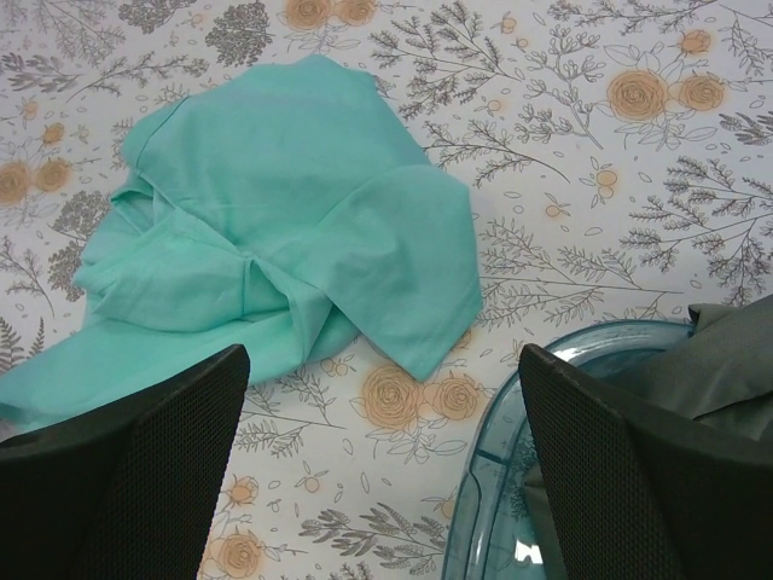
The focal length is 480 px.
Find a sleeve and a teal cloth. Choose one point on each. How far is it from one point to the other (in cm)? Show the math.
Sleeve: pixel (390, 254), depth ~ 30.2 cm
Teal cloth: pixel (283, 224), depth ~ 31.8 cm
Gap across the image ~ 7.5 cm
Depth gap = 31.8 - 30.2 = 1.6 cm
Total distance = sqrt(gap across the image**2 + depth gap**2) = sqrt(7.5**2 + 1.6**2) = 7.7 cm
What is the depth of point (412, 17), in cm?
36.5
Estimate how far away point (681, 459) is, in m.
0.067
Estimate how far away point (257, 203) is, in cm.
31.5
